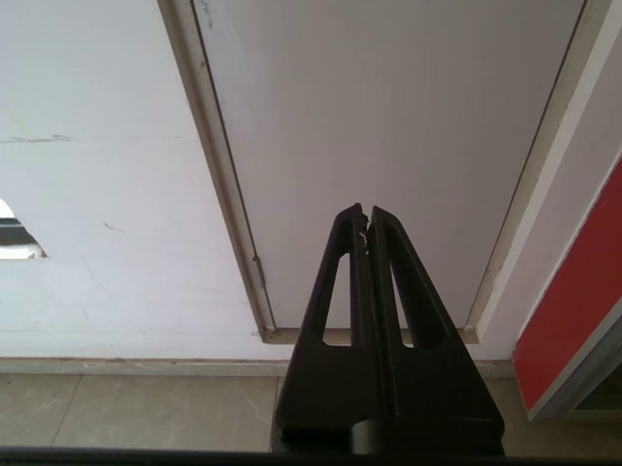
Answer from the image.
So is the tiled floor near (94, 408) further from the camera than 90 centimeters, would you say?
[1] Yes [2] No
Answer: 1
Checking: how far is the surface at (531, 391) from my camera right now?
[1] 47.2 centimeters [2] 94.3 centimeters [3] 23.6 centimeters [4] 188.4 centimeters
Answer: 2
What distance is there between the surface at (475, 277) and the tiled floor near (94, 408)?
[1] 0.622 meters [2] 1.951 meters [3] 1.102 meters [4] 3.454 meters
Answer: 3
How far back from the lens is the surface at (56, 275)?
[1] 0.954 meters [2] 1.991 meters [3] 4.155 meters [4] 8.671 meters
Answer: 1
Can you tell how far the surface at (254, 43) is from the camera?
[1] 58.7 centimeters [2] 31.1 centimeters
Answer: 1
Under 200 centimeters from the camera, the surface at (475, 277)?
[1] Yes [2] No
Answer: 1
